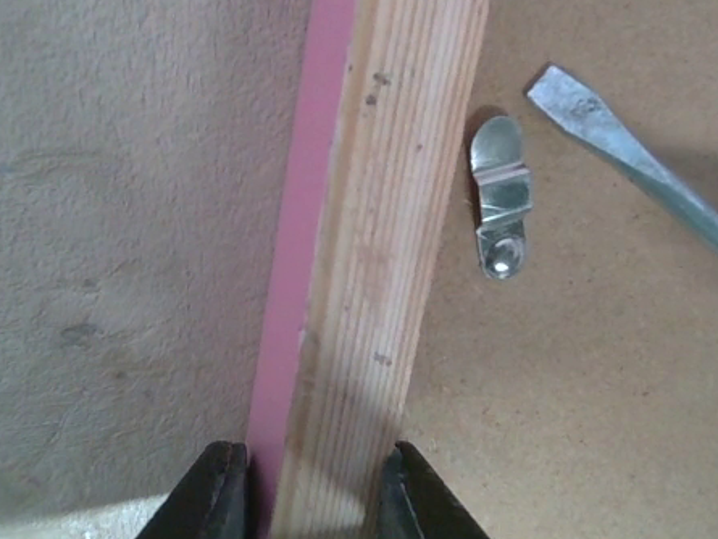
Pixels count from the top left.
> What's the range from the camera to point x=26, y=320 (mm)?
about 82 mm
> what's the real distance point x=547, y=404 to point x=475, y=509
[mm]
about 22 mm
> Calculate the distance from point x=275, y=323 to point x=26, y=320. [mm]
about 34 mm
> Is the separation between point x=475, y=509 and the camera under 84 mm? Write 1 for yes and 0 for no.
0
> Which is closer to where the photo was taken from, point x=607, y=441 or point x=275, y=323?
point x=275, y=323
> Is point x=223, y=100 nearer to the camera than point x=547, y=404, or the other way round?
point x=223, y=100
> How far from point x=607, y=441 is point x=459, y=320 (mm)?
about 41 mm
